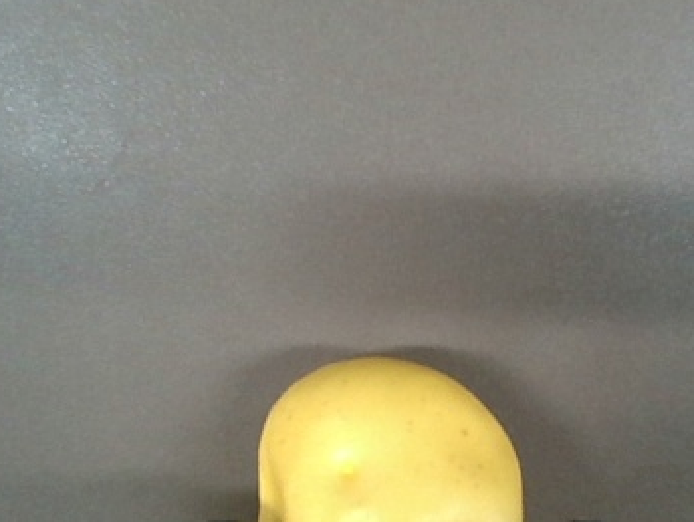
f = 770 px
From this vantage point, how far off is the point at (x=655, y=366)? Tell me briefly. From the lens, the point at (x=655, y=366) is about 17.1 centimeters away.
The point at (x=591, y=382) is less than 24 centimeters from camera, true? yep
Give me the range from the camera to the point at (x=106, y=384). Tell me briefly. The point at (x=106, y=384) appears at a camera distance of 17.8 centimeters.
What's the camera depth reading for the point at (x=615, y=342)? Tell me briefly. The estimated depth of the point at (x=615, y=342) from the camera is 17.1 centimeters.
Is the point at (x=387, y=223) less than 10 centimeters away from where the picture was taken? nope
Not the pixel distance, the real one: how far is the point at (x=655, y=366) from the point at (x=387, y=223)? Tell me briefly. The distance of the point at (x=655, y=366) from the point at (x=387, y=223) is about 7.0 centimeters.
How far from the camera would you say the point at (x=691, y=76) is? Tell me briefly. Looking through the camera, the point at (x=691, y=76) is about 16.5 centimeters away.
